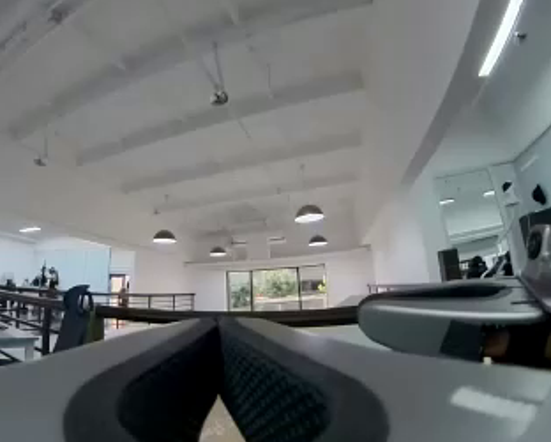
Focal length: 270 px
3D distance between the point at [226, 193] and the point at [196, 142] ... 6.4 feet.
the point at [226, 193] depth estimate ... 20.3 feet.
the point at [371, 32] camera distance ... 8.7 feet.
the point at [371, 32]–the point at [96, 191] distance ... 18.9 feet.
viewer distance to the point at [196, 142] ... 14.5 feet.
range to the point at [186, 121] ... 12.8 feet.
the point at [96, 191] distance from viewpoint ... 16.1 feet.
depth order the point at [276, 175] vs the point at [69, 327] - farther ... The point at [276, 175].
